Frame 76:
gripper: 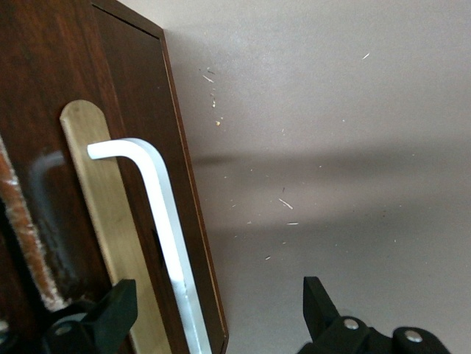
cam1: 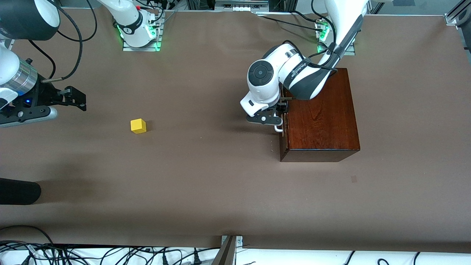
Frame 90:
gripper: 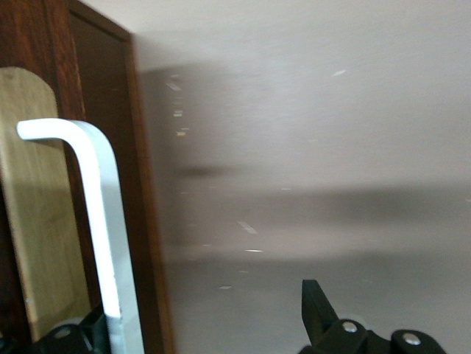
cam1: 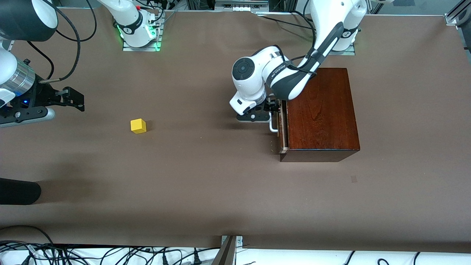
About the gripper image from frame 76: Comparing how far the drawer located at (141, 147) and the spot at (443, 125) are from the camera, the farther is the spot at (443, 125).
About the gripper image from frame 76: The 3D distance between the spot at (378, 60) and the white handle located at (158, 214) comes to 8.8 inches.
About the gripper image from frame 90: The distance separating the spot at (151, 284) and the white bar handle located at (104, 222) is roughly 6.9 inches.
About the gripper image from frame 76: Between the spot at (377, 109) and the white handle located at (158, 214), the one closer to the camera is the white handle located at (158, 214).
